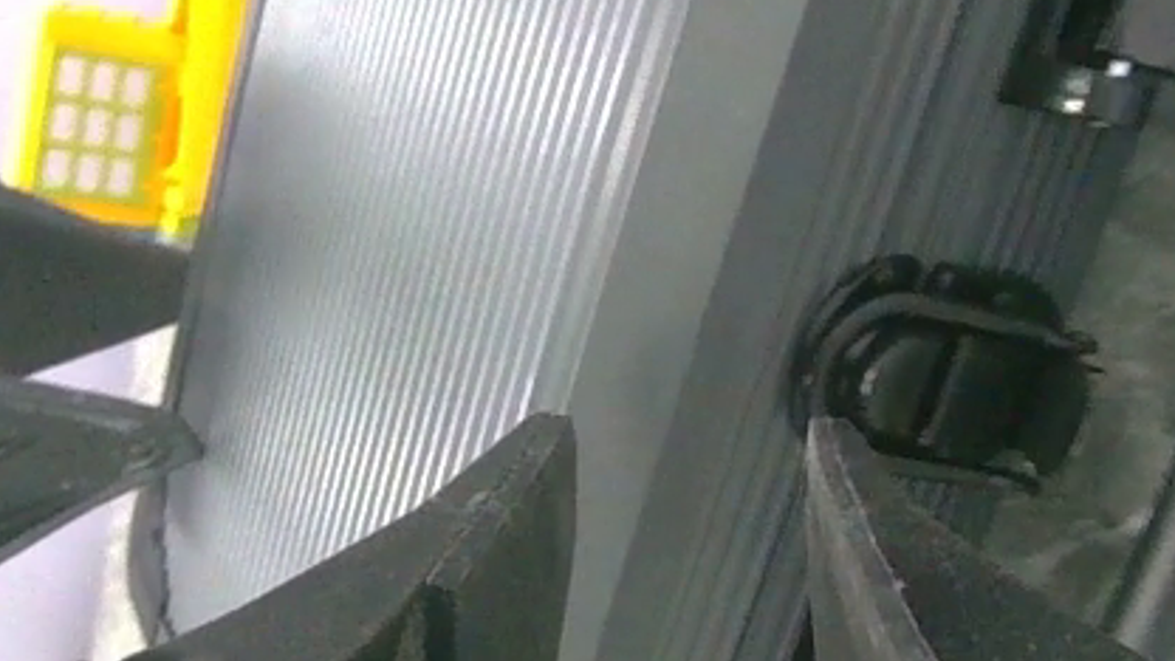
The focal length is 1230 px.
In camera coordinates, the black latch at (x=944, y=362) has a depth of 7.1 inches.
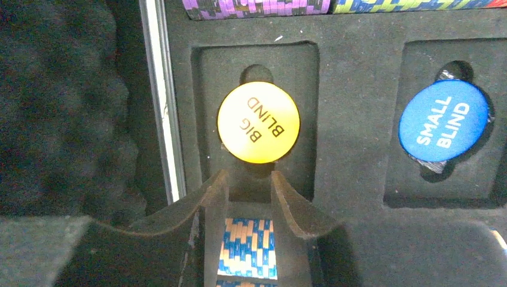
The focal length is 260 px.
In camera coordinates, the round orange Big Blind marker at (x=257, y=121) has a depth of 6.2 inches.
